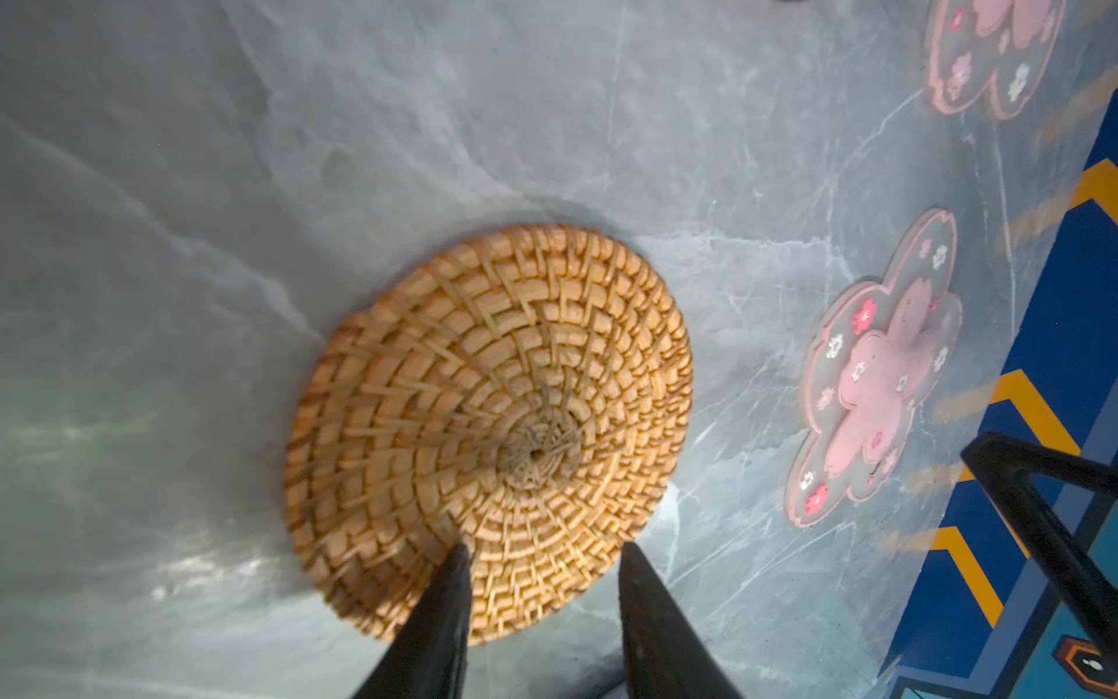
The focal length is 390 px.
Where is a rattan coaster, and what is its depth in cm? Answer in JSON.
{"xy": [491, 423], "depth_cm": 9.1}
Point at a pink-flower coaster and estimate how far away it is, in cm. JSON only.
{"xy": [879, 353], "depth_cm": 19.2}
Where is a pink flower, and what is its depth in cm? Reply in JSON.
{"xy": [863, 318], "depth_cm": 17.5}
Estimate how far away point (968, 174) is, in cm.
18.4
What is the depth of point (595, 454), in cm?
10.9
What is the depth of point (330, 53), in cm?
6.3
